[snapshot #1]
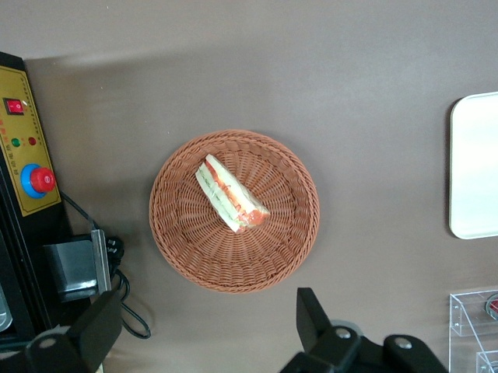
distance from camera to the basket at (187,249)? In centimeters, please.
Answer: About 56.7 cm
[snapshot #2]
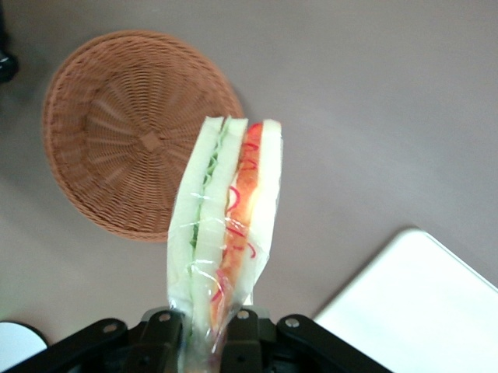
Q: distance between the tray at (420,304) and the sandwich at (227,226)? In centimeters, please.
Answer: About 51.6 cm
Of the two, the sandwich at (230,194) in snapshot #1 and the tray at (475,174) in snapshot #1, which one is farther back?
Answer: The tray
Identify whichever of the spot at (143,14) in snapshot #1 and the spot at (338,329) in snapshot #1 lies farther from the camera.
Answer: The spot at (143,14) in snapshot #1
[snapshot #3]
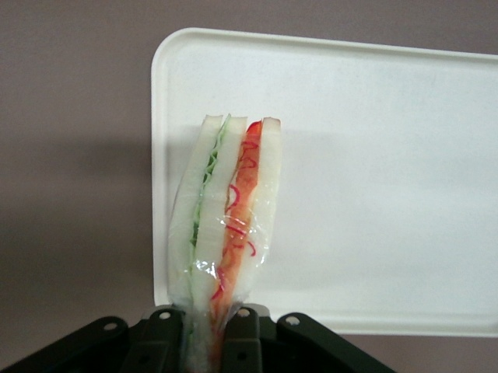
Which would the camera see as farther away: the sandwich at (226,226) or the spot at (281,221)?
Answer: The spot at (281,221)
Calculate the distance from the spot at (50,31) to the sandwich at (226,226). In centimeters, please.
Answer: About 22.8 cm
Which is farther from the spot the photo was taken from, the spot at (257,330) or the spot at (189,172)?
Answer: The spot at (189,172)
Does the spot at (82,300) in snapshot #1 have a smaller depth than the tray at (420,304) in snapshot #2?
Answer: No
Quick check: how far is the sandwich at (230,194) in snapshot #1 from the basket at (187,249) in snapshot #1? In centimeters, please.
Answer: About 17.3 cm
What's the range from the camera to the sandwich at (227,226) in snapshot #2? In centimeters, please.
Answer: About 13.2 cm
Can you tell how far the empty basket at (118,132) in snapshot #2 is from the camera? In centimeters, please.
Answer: About 45.9 cm
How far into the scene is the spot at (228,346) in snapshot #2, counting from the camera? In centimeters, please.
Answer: About 9.1 cm
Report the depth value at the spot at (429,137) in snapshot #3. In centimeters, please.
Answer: About 26.9 cm
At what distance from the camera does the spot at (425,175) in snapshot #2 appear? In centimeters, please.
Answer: About 45.7 cm
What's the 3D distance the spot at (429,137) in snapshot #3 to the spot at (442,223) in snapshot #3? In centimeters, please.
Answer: About 8.6 cm
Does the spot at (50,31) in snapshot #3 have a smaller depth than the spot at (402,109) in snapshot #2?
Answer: Yes
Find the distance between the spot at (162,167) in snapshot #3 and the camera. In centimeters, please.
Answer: About 26.5 cm
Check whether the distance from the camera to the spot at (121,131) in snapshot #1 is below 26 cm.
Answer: No
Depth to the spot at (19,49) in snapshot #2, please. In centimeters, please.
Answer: About 45.2 cm
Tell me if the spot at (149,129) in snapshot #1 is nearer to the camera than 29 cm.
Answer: No
